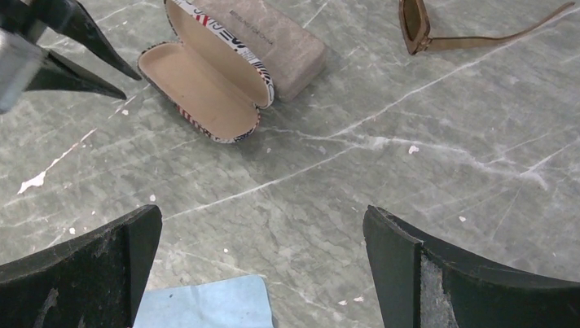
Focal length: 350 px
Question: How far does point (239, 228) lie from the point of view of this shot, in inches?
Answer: Roughly 13.5 inches.

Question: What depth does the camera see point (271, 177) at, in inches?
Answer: I'd say 14.0 inches.

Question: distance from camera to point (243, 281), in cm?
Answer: Looks like 32.6 centimeters.

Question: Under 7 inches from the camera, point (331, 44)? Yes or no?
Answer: No.

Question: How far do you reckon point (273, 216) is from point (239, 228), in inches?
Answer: Straight line: 1.4 inches.

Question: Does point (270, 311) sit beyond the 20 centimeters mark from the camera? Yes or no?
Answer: Yes.

